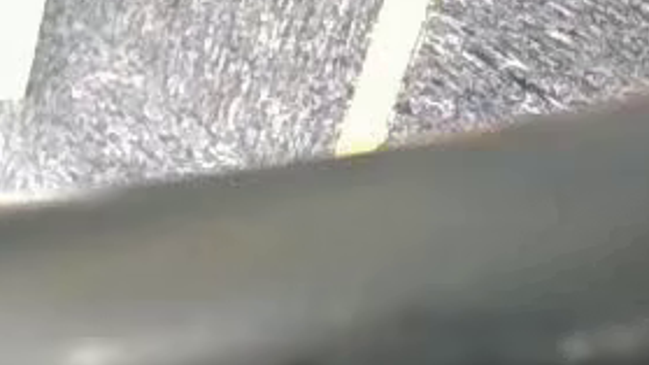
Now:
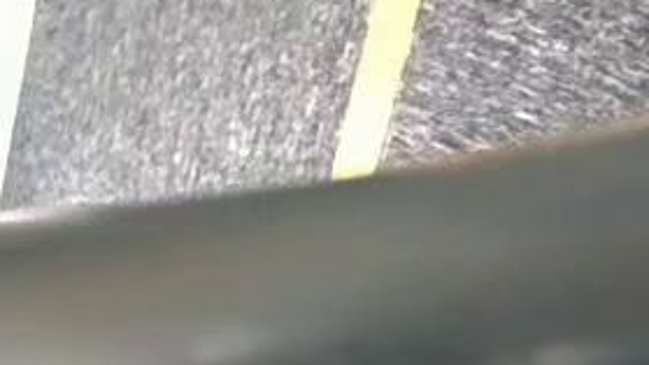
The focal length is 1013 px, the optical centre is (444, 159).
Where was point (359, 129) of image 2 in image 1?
[390, 34]
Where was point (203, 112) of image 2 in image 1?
[235, 3]
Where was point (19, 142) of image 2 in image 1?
[50, 17]
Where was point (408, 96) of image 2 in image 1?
[441, 6]
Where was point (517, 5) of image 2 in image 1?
out of view
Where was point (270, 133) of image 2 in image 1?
[301, 30]
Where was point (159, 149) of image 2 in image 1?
[189, 36]
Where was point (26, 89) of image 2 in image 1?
out of view
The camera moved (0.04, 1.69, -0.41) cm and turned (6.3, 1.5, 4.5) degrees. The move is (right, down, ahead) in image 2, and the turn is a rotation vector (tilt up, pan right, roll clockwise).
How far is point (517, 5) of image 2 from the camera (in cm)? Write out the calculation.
Same point in image 1: out of view, so can't triangulate
Depth by eye ≈ 66.8 cm
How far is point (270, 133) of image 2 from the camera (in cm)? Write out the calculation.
Same point in image 1: (301, 30)
Lens distortion: small
Without the rotation = (301, 30) rotated by (-6.3, -1.5, -4.5) degrees = (270, 154)
Parallax in y = 154 - 133 = 21 px
Pixels from centre = 154 - 159 = -5 px
Depth = (focal length · move down - pixels from centre · move ahead) / parallax = (1013 · 1.69 - (-5) · (-0.41)) / 21 = (1711.97 - 2.05) / 21 = 1709.92 / 21 = 81.4 cm
